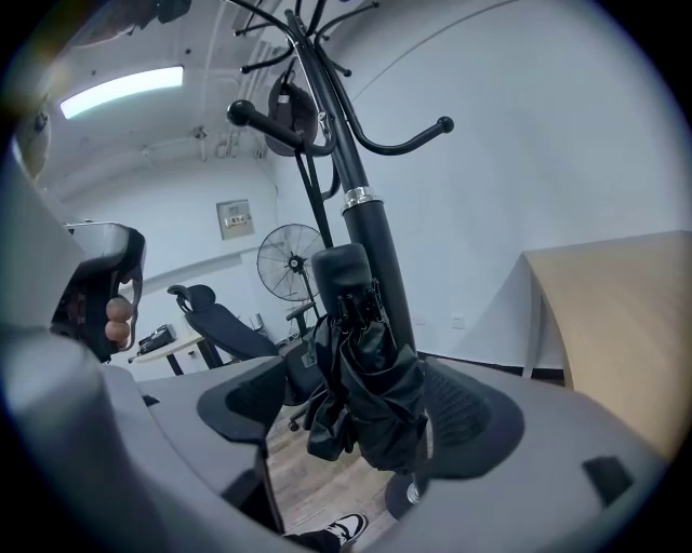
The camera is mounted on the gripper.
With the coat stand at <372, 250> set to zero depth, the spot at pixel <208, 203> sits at 1.6 m.
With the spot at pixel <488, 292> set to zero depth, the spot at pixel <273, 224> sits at 1.7 m.
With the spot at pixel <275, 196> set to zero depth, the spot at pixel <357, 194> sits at -2.3 m.
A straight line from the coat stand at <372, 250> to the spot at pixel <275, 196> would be 3.0 m long.
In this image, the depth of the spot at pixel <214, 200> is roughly 1.9 m.
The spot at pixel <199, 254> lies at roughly 1.8 m from the camera.
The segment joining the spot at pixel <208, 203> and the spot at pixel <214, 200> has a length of 0.1 m.
